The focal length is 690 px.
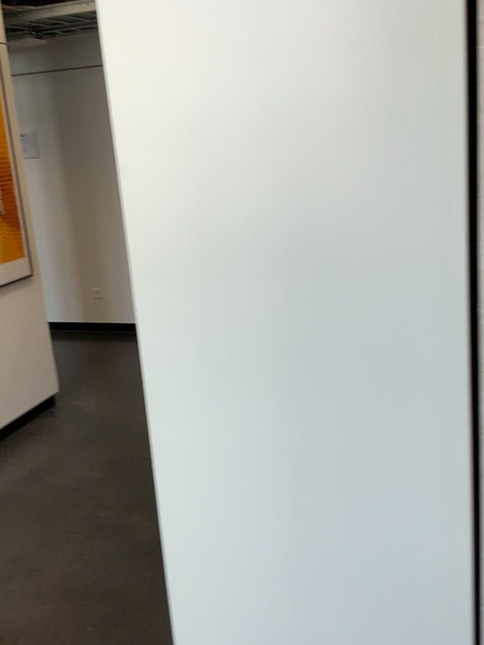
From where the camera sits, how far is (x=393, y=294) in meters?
0.94

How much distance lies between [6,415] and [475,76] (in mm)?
3591

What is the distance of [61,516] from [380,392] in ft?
7.98

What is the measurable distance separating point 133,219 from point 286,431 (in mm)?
398

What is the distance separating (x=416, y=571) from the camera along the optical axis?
1.05 meters

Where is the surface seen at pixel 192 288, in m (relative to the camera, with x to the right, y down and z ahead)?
(-0.08, -0.05, 1.05)

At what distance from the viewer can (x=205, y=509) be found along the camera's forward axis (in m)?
1.15

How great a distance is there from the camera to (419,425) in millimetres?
986

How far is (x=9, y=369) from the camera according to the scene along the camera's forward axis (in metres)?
3.91

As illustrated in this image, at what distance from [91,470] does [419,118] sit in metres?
2.97

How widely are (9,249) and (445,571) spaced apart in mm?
3309

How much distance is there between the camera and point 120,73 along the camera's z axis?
0.99m

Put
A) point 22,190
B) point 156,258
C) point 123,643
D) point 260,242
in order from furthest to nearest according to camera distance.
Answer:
point 22,190 > point 123,643 > point 156,258 > point 260,242

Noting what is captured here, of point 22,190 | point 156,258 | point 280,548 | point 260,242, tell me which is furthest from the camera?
point 22,190

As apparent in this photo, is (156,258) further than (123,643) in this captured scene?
No

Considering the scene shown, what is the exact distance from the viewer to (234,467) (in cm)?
111

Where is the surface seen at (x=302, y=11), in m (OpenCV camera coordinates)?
(0.08, -0.40, 0.88)

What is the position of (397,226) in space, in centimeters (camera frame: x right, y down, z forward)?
(21, -13, 91)

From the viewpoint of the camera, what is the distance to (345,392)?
1.01 m

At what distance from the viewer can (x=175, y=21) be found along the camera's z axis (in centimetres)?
94

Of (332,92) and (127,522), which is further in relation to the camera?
(127,522)

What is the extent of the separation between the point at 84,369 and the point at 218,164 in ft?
13.5
